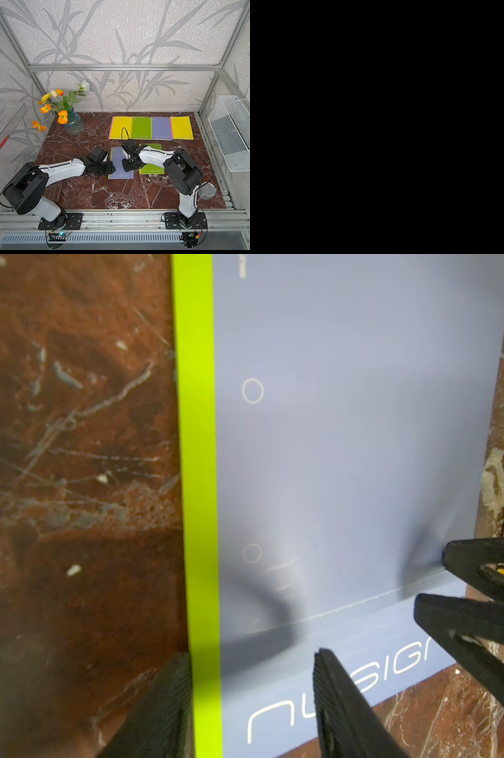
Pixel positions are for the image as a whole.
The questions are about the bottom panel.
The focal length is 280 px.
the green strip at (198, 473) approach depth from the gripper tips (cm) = 1.9
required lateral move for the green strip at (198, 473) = left
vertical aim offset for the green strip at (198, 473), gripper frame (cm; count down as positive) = -5.7
